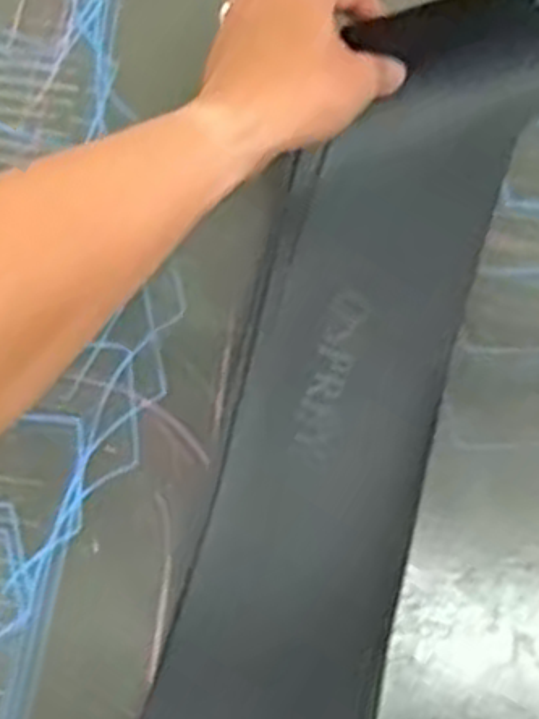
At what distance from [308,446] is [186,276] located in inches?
4.43

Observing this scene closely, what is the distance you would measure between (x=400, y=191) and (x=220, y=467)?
18.0 centimetres

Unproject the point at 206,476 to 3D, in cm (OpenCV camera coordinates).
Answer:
(-3.2, 5.9, 56.9)

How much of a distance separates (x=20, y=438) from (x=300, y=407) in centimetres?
14.3

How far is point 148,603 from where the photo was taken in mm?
549

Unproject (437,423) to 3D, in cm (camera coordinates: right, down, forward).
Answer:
(8.7, 3.3, 58.2)

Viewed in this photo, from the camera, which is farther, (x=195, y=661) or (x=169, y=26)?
(x=169, y=26)

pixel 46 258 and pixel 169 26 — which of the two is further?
pixel 169 26

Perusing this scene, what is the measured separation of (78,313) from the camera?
0.422 metres

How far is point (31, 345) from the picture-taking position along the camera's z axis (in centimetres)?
39.9

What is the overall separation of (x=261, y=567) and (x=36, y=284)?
0.728 feet

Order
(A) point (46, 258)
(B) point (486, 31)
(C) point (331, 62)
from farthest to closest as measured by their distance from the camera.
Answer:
(B) point (486, 31), (C) point (331, 62), (A) point (46, 258)

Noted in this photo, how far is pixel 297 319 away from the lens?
0.595 meters

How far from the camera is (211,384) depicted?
58.5 centimetres

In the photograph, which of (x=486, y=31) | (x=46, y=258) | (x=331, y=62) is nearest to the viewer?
(x=46, y=258)

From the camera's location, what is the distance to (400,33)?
0.604 metres

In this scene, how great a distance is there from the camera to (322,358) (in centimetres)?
58.9

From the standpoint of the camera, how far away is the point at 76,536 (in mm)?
560

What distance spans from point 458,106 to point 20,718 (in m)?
0.390

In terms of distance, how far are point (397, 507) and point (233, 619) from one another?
98 millimetres

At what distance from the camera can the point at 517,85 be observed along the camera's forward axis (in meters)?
0.625

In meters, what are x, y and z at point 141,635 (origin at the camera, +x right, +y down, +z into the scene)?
(-0.061, 0.132, 0.544)

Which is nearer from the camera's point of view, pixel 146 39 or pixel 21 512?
pixel 21 512
